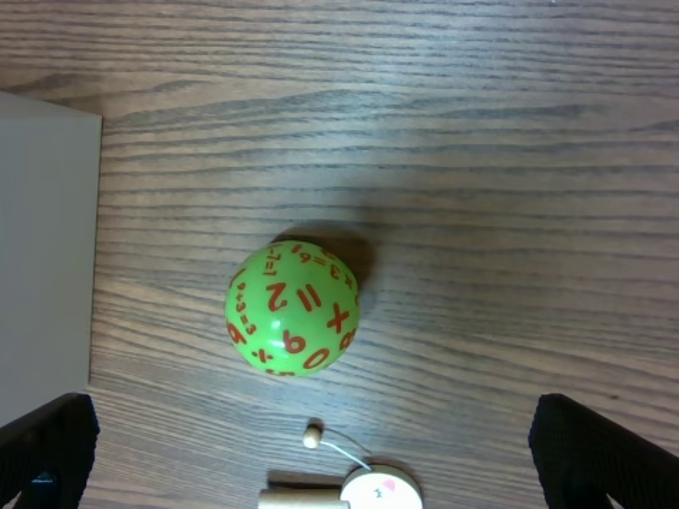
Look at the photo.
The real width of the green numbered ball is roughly 2.4 inches.
